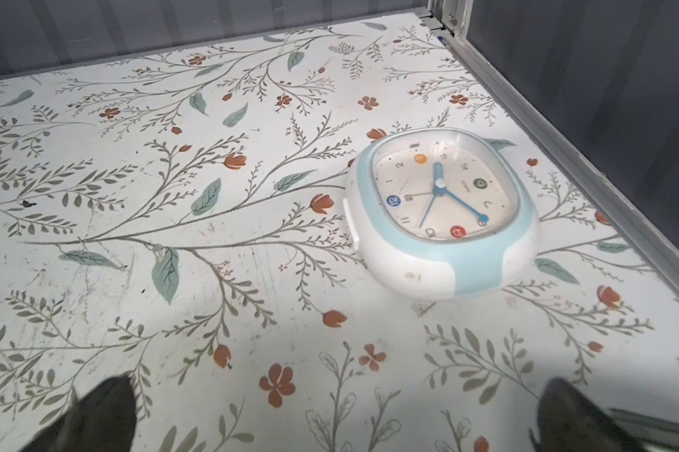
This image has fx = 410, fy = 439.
the small round clock located at <441, 215> horizontal side vs hand - Right.
the small round clock located at <441, 215> distance along gripper axis - 12cm.
